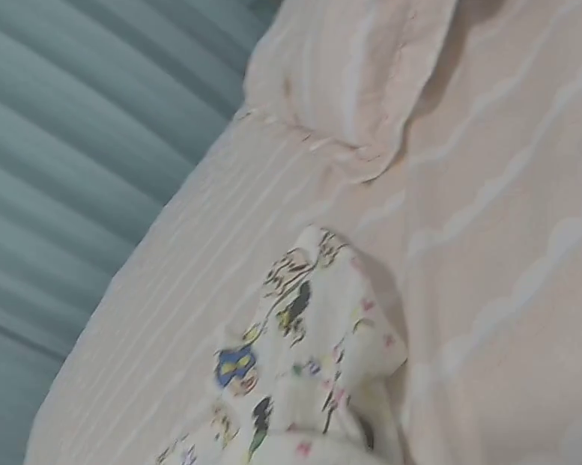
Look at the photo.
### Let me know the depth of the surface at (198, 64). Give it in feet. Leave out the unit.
4.6

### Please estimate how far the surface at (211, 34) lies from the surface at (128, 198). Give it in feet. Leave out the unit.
2.2

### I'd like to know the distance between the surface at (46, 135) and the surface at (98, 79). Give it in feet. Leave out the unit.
0.9

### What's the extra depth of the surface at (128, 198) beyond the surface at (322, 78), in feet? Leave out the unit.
3.5

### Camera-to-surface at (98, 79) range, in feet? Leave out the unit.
4.2

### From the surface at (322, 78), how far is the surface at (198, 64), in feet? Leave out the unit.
3.8

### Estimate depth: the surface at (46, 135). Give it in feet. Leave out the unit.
4.3

